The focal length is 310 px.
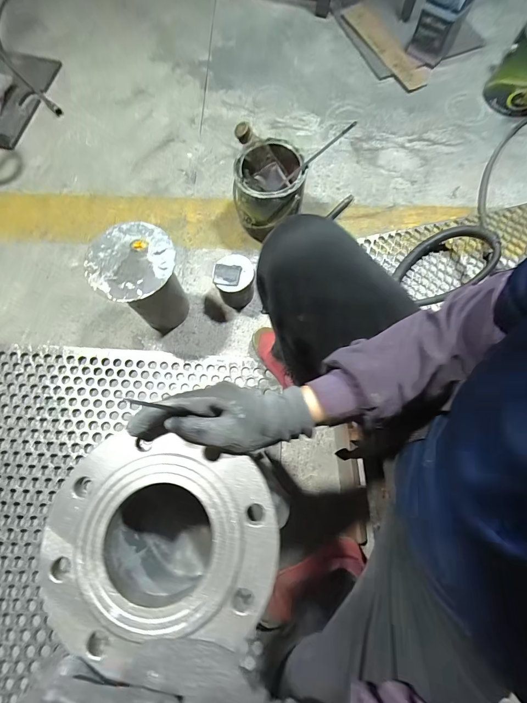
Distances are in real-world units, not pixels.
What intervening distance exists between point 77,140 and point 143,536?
101.2 centimetres

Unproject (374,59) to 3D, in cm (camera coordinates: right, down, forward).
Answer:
(26.3, -69.0, 73.5)

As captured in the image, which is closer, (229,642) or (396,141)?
(229,642)

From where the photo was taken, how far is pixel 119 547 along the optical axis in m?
0.315

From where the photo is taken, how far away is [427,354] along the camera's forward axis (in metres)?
0.291

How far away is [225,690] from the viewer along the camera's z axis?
235 mm

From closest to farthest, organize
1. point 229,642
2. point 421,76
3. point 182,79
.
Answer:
point 229,642, point 421,76, point 182,79

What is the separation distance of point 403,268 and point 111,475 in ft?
2.357

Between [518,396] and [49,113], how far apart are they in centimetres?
124.4

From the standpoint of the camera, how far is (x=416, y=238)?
76.9cm

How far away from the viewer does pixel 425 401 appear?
0.314 metres

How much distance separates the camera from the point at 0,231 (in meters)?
0.791

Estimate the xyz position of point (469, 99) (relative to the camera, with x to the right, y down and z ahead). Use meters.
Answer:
(0.536, -0.656, 0.809)

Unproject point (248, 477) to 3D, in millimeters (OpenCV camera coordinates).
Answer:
(-14, 121, 300)

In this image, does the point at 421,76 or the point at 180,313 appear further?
the point at 421,76

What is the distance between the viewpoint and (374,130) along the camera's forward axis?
80.8 centimetres

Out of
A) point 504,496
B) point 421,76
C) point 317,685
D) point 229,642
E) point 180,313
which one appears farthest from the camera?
point 421,76

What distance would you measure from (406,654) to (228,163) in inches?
38.35

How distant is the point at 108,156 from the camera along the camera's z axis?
844 mm

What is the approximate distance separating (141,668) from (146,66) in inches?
50.22

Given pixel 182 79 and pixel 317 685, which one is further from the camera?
pixel 182 79

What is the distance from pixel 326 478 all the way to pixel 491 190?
80.4 cm

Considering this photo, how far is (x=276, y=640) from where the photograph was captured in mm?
565
